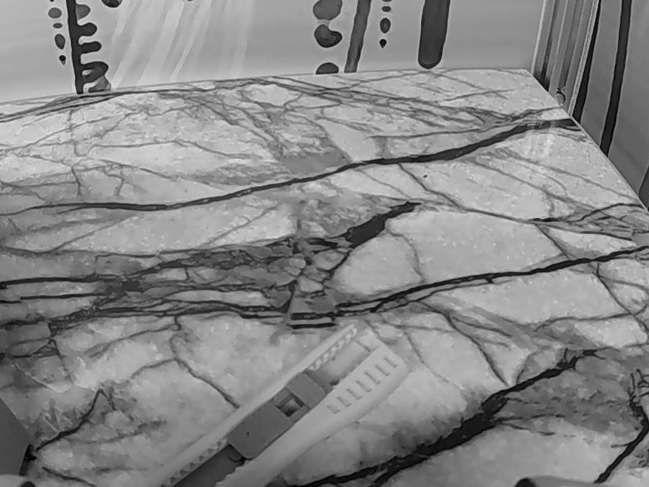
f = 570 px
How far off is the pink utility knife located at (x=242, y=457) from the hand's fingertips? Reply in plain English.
The gap is 9.7 cm.
